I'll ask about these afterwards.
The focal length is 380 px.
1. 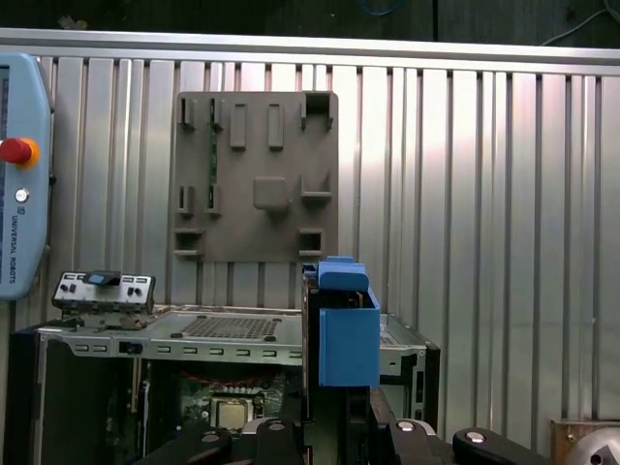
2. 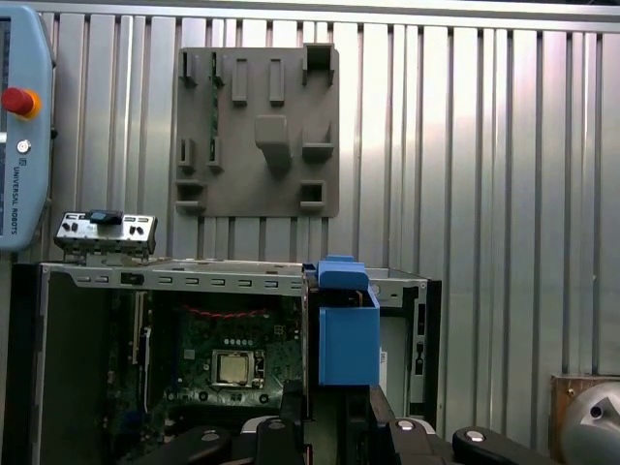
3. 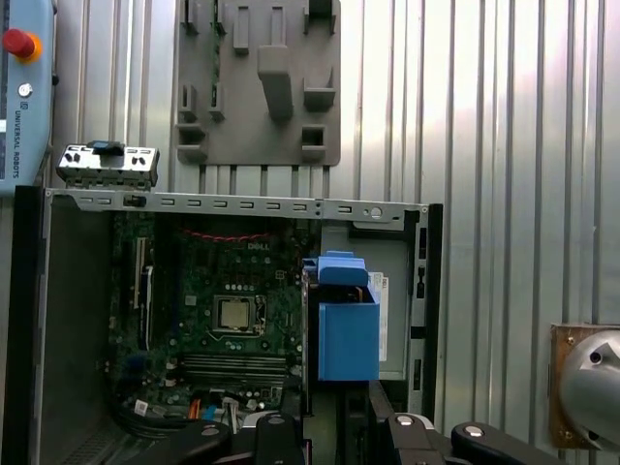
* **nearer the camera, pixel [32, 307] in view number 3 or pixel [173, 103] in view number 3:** pixel [32, 307] in view number 3
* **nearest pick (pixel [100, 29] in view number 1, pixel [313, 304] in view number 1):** pixel [313, 304] in view number 1
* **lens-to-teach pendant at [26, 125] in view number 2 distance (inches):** 18
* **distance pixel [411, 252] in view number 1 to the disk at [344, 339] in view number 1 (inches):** 15
